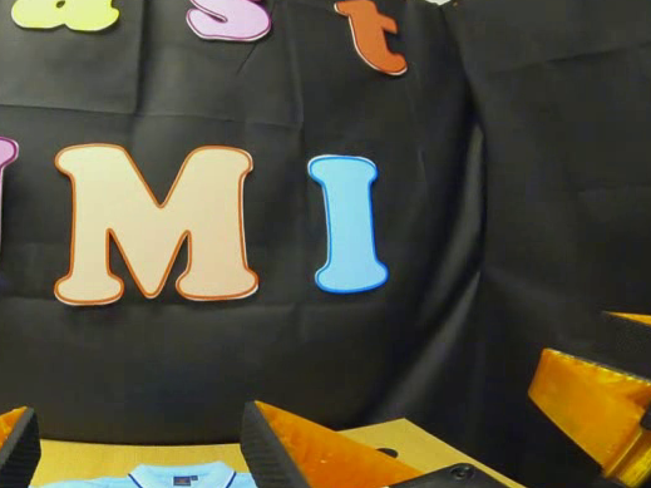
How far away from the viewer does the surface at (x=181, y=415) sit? 61.7 cm
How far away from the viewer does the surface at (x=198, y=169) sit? 63.4 cm
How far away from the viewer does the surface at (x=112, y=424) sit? 56.2 cm
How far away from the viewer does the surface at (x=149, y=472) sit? 47.8 cm
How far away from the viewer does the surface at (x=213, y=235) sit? 64.2 cm
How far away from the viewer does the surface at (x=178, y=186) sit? 61.8 cm
